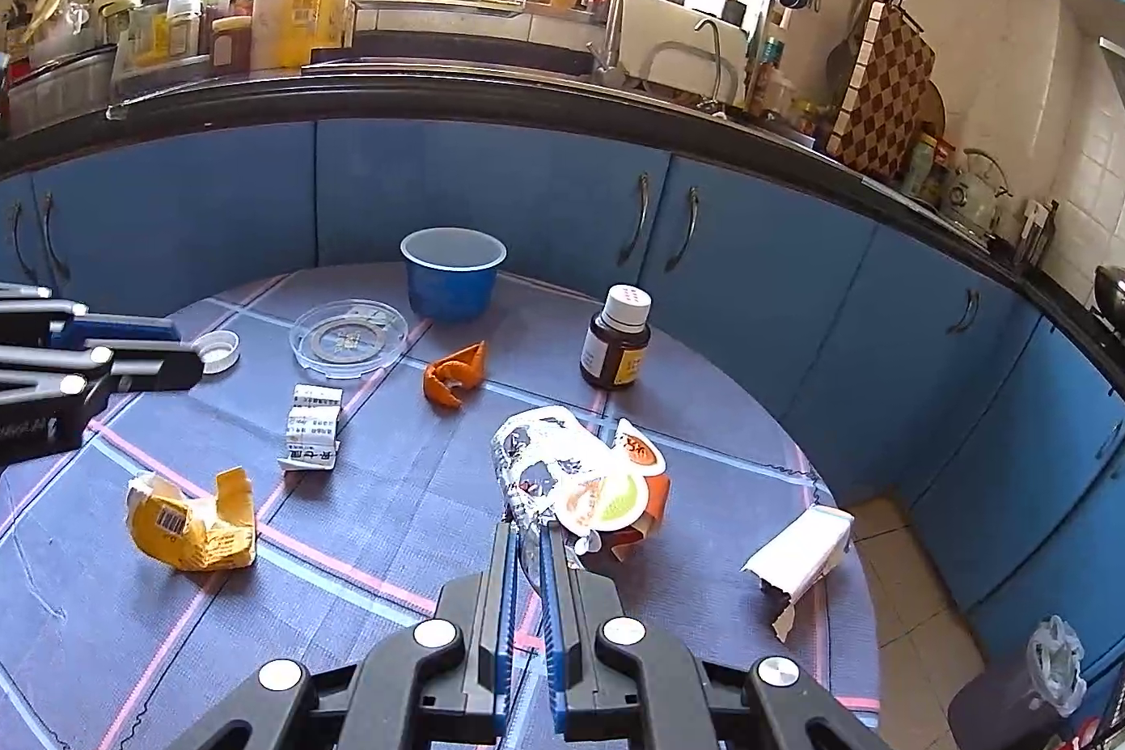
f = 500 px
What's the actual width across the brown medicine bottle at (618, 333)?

~4.2 centimeters

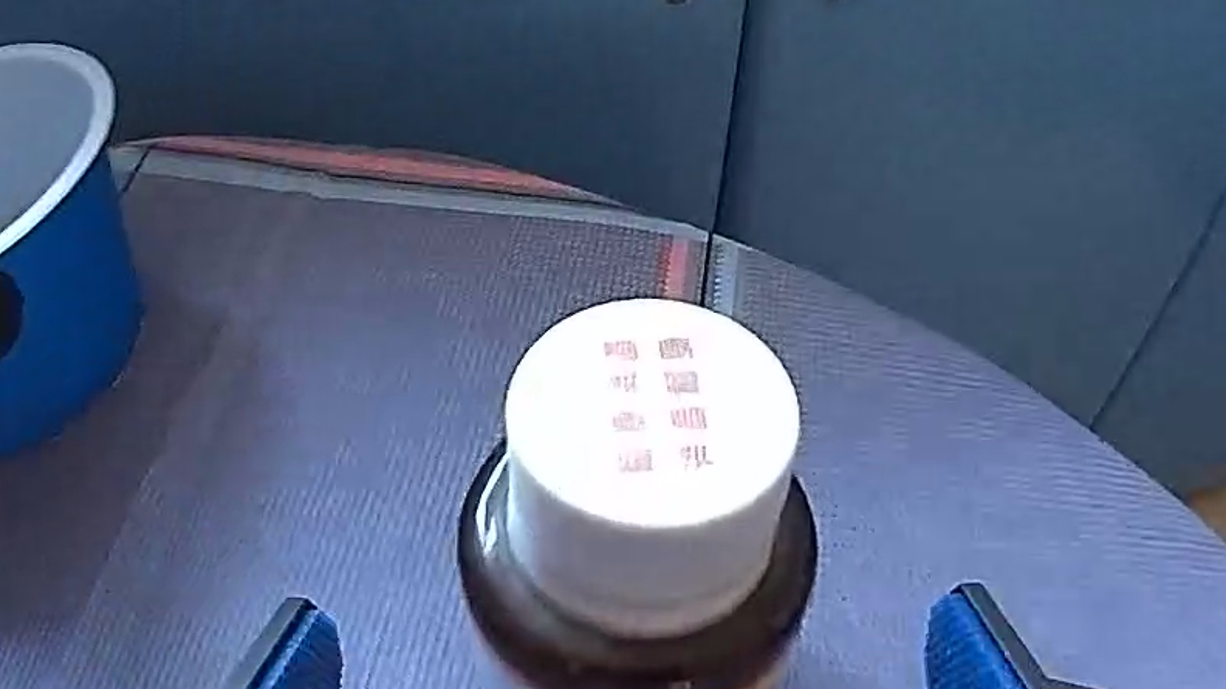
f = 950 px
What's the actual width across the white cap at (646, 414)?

~2.8 centimeters

